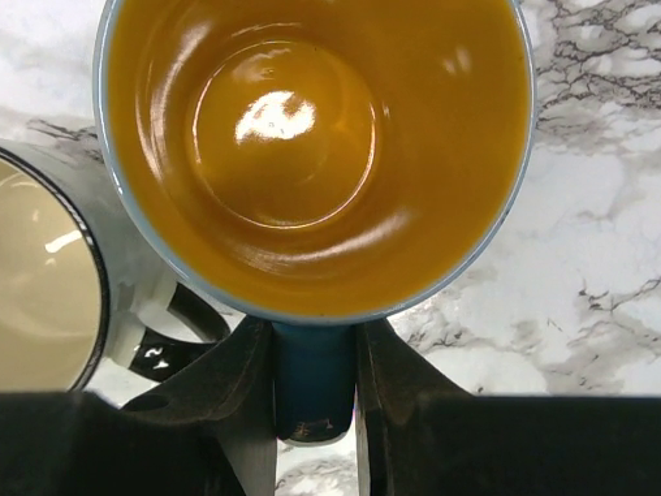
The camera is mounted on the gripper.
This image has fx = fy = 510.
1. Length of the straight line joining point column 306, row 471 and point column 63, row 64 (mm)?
213 millimeters
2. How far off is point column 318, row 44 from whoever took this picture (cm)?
13 centimeters
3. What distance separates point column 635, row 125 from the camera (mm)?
240 millimeters
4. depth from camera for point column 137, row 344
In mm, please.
154 millimeters
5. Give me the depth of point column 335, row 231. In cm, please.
13 centimeters
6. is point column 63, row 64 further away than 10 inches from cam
no
